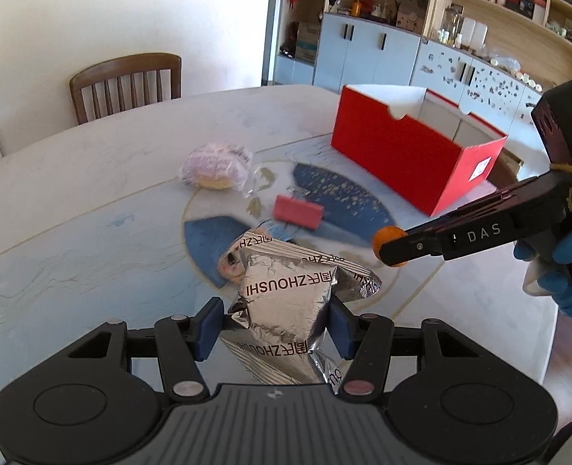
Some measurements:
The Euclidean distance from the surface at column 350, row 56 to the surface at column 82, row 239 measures 2503 mm.
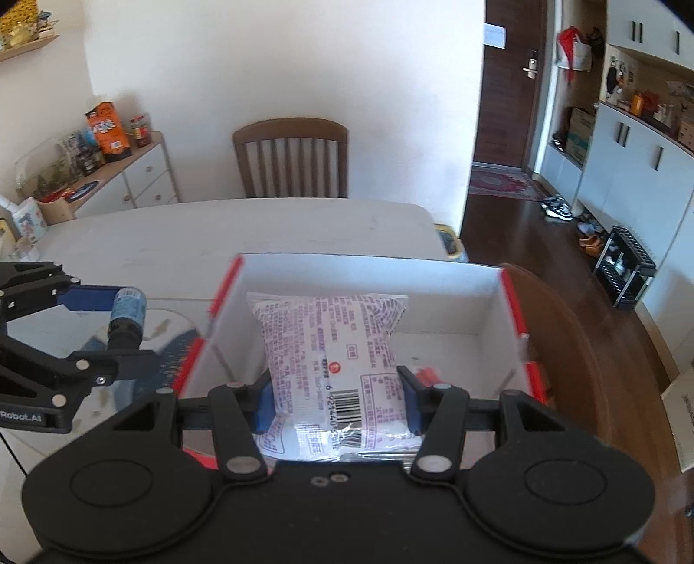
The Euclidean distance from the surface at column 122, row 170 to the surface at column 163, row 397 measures 1156 mm.
